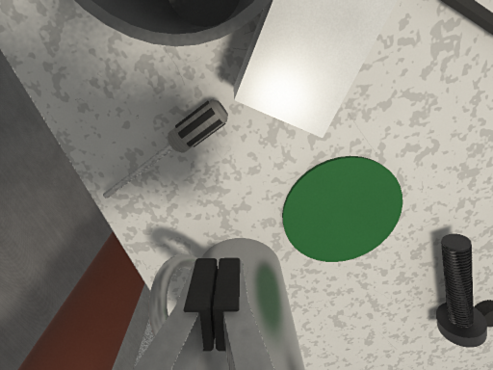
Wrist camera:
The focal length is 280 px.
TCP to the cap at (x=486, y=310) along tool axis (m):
0.121
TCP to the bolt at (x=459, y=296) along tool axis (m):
0.101
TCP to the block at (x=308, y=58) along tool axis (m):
0.055
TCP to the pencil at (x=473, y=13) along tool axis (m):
0.112
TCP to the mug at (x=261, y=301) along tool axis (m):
0.054
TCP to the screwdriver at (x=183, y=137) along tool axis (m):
0.097
